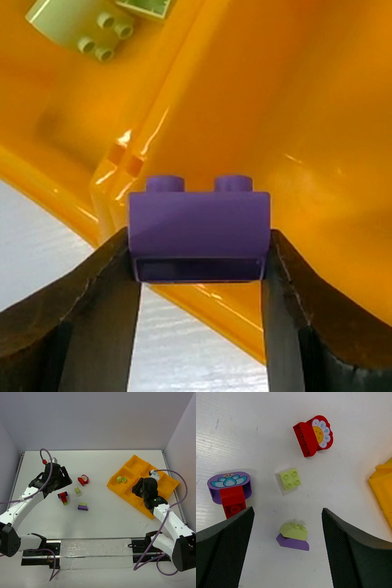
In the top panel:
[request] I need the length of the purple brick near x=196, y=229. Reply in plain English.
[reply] I'd guess 3.3 centimeters.
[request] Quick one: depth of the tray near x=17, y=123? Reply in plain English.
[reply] Close to 29.9 centimeters.
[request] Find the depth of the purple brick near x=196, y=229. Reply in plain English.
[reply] That's 12.4 centimeters.
